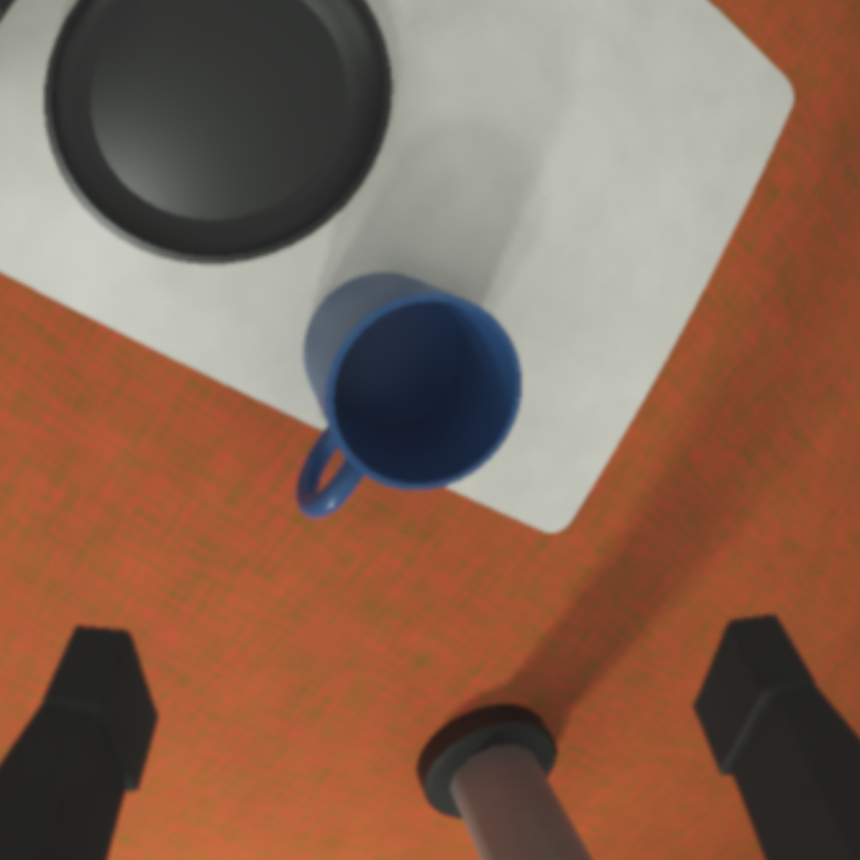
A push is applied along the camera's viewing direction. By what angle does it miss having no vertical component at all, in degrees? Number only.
65

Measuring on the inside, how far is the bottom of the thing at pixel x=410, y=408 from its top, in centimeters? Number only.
6.5

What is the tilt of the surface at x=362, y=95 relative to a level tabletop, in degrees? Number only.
25

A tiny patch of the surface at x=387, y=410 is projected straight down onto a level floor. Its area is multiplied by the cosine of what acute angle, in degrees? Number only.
1

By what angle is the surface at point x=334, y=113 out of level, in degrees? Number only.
3

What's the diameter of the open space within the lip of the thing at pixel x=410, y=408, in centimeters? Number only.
6.9

